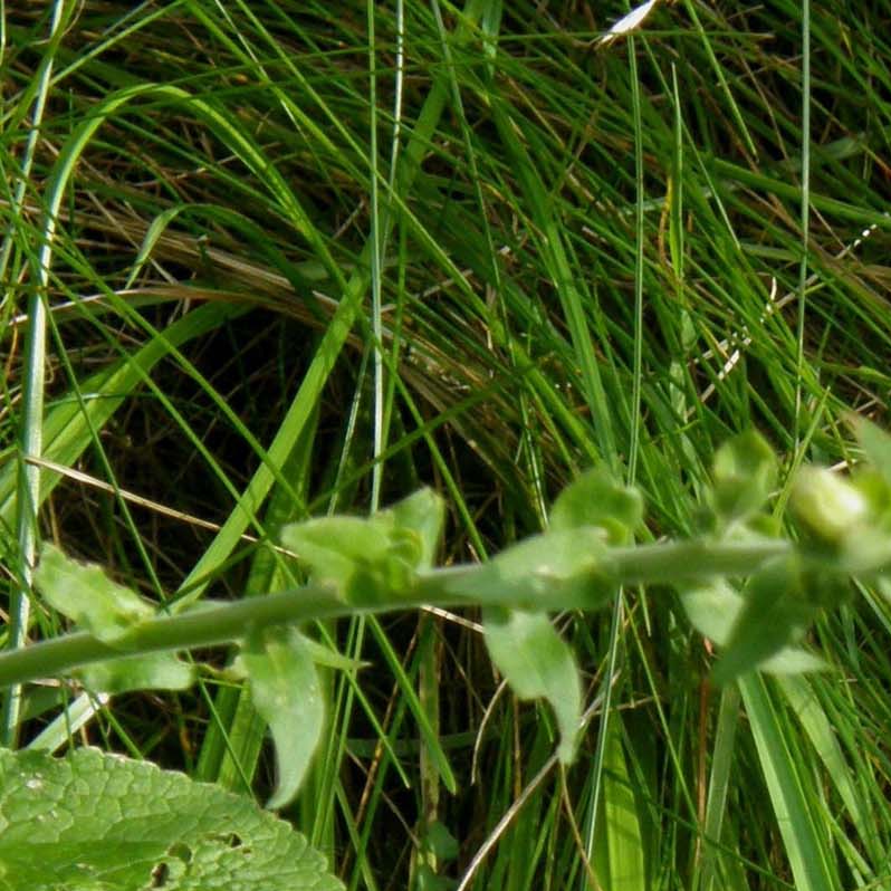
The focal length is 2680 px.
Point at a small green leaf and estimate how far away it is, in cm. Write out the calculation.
Location: (287, 703)
Opposite edges: (277, 629), (296, 796)
Apparent size = √((296 − 277)² + (796 − 629)²) = 168 px
Actual size ≈ 2.1 cm
Depth = focal length × actual size ÷ apparent size = 2680 × 2.1 ÷ 168 = 33.5 cm
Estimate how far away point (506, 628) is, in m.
0.33
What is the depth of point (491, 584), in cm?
30.6
